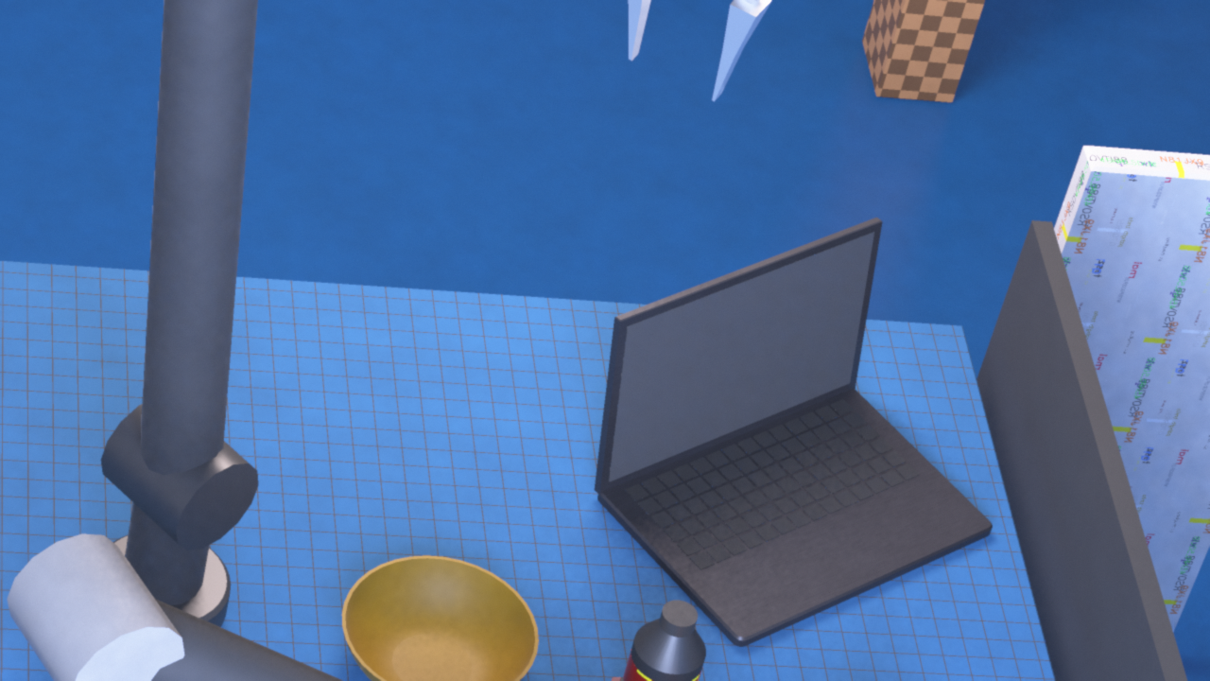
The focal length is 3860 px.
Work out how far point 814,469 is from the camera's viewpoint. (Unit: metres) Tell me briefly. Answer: 3.52 meters, roughly.
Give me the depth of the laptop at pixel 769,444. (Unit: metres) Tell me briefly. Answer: I'd say 3.53 meters.
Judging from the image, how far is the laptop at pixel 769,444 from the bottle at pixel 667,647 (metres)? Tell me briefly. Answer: About 0.40 meters, straight-line.
